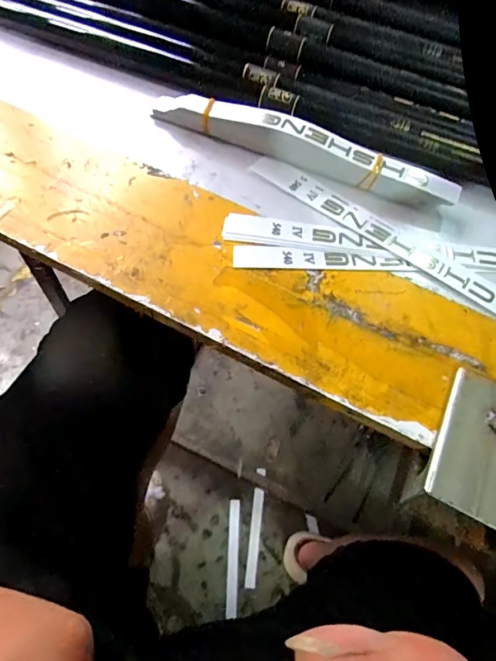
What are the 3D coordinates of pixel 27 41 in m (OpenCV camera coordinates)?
(-0.210, -0.274, 0.413)

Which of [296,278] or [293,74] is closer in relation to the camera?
[296,278]

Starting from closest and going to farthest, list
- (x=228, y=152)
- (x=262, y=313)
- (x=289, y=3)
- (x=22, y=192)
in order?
(x=262, y=313)
(x=22, y=192)
(x=228, y=152)
(x=289, y=3)

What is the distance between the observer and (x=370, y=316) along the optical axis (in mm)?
291

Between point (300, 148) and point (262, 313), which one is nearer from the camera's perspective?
point (262, 313)

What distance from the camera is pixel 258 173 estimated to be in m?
0.350

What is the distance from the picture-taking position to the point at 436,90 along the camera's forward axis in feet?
1.224

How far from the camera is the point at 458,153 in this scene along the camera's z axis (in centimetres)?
35.4

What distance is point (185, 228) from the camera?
313 mm

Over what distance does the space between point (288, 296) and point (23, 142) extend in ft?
0.807

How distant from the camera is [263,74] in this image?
0.376 metres

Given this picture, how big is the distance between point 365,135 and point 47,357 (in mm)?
363

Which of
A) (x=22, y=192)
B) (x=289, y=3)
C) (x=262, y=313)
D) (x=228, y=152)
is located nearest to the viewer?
(x=262, y=313)

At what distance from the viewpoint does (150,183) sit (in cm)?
33.4

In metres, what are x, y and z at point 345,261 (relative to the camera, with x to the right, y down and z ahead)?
(0.070, -0.049, 0.312)

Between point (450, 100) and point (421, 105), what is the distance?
2.4 cm

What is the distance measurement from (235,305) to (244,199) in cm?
9.9

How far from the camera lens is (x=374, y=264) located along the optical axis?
313mm

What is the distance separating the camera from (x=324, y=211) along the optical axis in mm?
336

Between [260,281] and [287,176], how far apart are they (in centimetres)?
10.4

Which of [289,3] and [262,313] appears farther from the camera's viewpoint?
[289,3]

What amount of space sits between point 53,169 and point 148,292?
13.9 centimetres

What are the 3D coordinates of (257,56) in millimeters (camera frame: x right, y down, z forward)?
(9, -240, 380)
